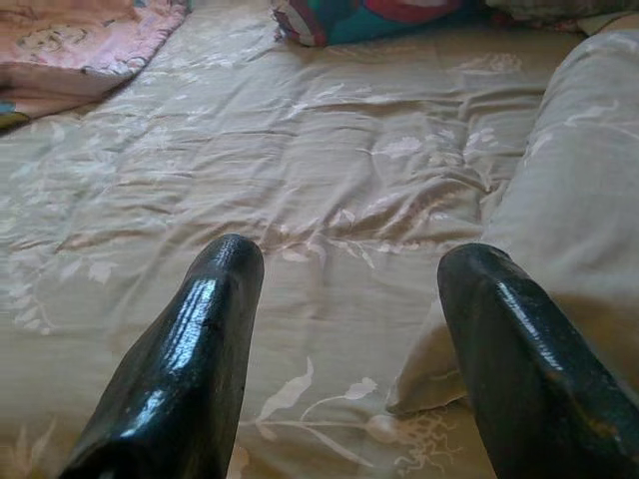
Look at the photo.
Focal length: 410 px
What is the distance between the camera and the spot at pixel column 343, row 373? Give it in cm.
36.0 centimeters
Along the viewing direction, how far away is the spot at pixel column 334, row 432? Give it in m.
0.328 meters
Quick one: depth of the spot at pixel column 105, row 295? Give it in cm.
45.8 centimeters
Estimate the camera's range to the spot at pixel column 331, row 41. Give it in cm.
88.0 centimeters
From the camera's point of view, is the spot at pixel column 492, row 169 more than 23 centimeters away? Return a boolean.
true
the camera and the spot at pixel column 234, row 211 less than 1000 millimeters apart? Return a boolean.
true
